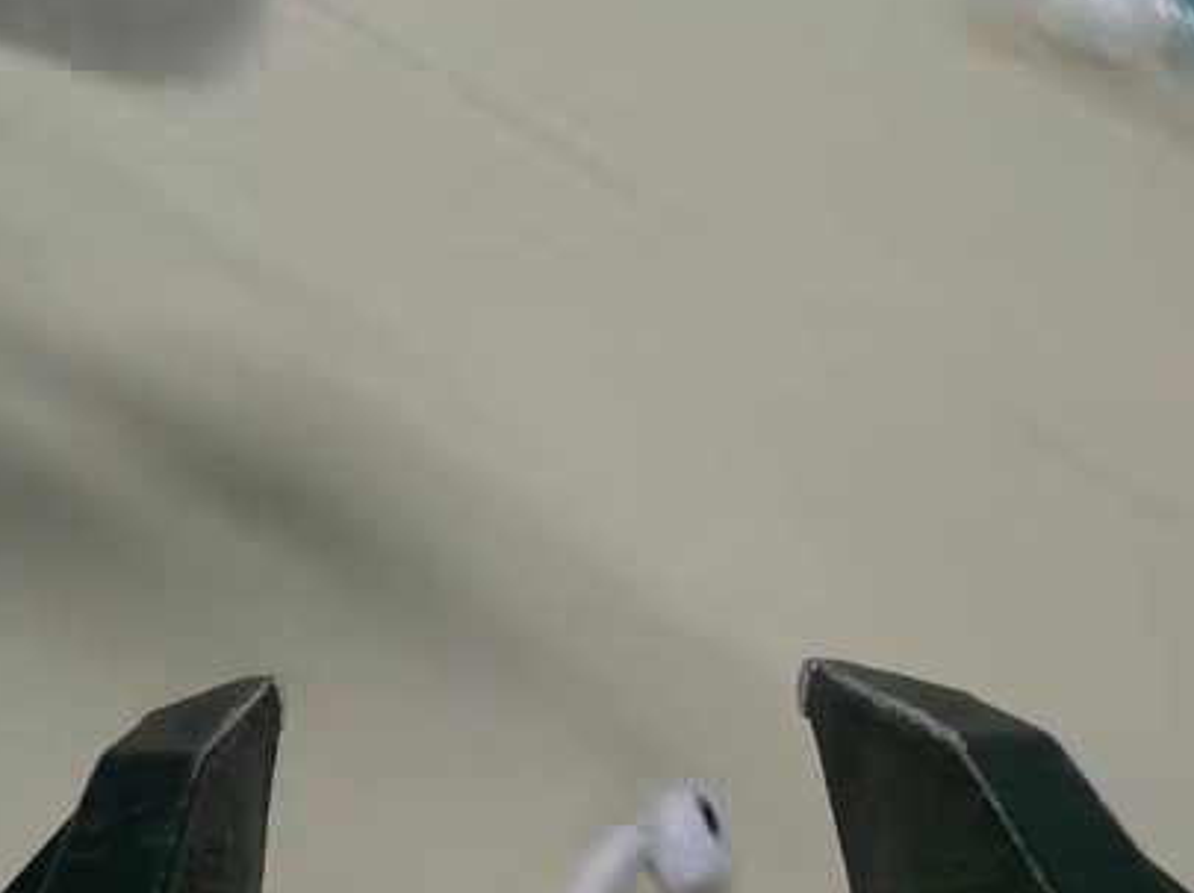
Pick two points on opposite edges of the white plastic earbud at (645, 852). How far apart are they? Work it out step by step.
True size ≈ 2.4 cm
Edge pixels: (582, 866), (724, 835)
Apparent size = sqrt((724 - 582)^2 + (866 - 835)^2) = 145 px
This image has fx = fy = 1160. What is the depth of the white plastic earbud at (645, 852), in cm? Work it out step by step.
Depth = focal length * true size / apparent size = 1160 * 2.4 / 145 = 19.2 cm
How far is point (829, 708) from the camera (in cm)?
9.7
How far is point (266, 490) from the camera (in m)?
0.233
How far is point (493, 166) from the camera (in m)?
0.310
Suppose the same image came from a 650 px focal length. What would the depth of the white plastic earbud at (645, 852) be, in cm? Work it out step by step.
Depth = focal length * true size / apparent size = 650 * 2.4 / 145 = 10.8 cm
